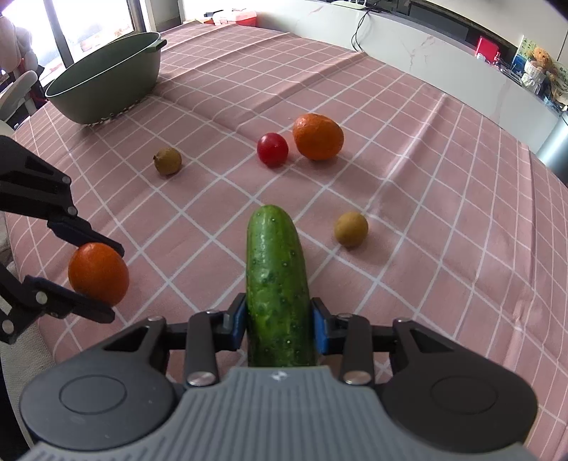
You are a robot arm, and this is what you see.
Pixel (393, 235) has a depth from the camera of 198 mm.
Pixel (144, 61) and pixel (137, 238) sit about 247 mm from each other.
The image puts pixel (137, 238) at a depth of 199 mm.
